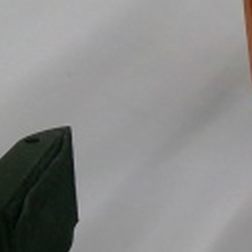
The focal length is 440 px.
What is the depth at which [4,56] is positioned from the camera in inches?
9.98

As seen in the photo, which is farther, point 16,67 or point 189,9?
point 189,9

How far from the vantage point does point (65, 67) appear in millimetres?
257

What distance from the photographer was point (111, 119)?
245 millimetres

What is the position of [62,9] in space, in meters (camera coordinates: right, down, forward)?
(-0.037, -0.071, 0.277)

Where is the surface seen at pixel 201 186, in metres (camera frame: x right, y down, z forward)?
(0.041, 0.033, 0.233)

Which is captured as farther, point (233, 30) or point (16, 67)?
point (233, 30)

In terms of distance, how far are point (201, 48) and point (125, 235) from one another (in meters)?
0.13

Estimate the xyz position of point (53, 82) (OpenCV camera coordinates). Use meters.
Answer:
(-0.039, -0.023, 0.250)

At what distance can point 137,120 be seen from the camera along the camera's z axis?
247mm

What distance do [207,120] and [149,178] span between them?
5.3 centimetres

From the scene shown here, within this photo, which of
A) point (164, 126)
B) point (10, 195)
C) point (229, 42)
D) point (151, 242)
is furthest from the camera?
point (229, 42)

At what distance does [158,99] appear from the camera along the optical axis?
0.845 feet

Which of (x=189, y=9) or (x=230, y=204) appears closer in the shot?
(x=230, y=204)

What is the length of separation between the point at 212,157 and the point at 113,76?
0.244 ft

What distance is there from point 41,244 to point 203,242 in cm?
15.4

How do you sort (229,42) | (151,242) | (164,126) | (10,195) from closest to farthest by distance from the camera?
(10,195) < (151,242) < (164,126) < (229,42)

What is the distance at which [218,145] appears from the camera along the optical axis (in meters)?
0.25

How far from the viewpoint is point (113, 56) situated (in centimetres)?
26.6

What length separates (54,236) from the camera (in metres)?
0.08

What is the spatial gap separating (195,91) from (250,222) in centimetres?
8.7

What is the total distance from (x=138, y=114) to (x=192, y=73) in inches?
1.92

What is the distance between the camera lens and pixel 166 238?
216mm
